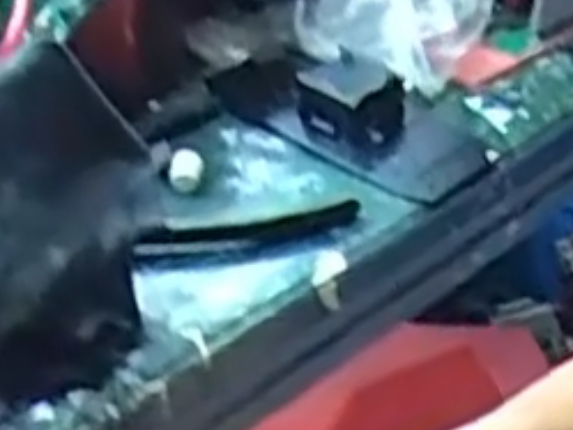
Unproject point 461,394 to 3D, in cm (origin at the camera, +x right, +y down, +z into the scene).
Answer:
(15.6, 16.1, 117.5)

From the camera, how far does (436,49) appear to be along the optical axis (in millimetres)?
588

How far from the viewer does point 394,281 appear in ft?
1.794

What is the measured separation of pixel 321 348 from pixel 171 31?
0.603 ft

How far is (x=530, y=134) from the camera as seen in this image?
57.7cm

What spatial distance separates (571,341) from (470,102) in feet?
3.018

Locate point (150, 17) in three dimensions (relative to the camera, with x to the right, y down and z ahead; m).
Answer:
(-0.061, -0.089, 0.604)

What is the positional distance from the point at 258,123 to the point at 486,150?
0.105m

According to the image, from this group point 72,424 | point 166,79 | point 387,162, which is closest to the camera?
point 72,424

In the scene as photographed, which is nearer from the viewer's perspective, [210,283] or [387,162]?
[210,283]

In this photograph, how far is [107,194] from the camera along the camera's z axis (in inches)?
18.55

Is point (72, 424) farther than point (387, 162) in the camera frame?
No

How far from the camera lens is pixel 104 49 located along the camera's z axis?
0.606 meters

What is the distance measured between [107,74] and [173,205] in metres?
0.112

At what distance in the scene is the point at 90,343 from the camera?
0.465m

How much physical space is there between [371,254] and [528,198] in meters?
0.106

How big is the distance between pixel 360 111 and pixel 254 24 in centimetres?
7.0

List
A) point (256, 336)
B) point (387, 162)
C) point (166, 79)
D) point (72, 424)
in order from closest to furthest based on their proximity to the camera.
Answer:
point (72, 424), point (256, 336), point (387, 162), point (166, 79)

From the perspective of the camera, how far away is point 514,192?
58.2cm

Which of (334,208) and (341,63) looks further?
(341,63)

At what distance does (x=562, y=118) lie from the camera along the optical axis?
58.7 centimetres

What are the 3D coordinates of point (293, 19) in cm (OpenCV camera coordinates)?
(0.3, -9.2, 61.8)

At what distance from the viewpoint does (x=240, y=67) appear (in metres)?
0.624
